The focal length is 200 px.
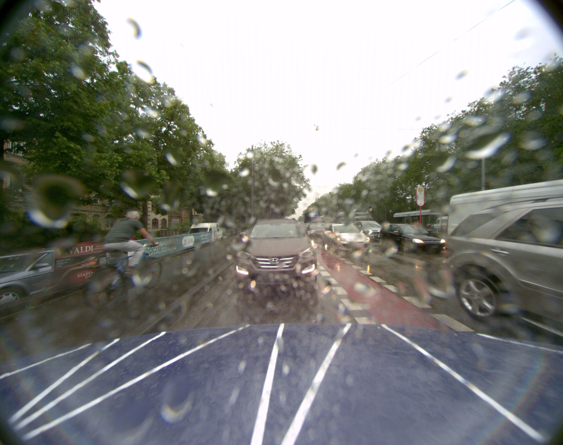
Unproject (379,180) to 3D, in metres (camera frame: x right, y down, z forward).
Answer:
(25.07, -11.27, 50.99)

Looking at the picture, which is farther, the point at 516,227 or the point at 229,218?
the point at 229,218

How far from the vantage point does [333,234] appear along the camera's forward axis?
1024 centimetres

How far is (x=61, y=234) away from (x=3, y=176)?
1040 centimetres

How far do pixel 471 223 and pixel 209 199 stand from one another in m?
29.4

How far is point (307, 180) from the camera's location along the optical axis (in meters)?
42.7

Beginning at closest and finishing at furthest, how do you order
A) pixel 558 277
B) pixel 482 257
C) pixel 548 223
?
pixel 558 277 < pixel 548 223 < pixel 482 257

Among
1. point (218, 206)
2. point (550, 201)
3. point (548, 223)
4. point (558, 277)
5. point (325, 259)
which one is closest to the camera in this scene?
point (558, 277)

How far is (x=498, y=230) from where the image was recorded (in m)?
2.81

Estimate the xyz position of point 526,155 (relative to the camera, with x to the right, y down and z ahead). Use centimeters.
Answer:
(3004, -847, 2436)

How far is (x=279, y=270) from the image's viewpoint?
4024mm

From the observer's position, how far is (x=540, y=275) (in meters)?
2.20

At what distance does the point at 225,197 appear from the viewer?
104 feet

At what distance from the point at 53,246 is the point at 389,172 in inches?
2213

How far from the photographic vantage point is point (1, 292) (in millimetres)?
3228

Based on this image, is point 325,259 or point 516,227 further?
point 325,259

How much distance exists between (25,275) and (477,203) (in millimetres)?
12870

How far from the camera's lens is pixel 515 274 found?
2.45m

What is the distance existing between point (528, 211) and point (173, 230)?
4409 centimetres

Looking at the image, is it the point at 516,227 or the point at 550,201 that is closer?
the point at 516,227

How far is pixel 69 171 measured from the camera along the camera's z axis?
7.76m

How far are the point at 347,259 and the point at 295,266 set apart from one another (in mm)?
5821

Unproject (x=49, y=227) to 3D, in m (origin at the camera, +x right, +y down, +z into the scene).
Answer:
(-19.07, 0.23, 16.19)
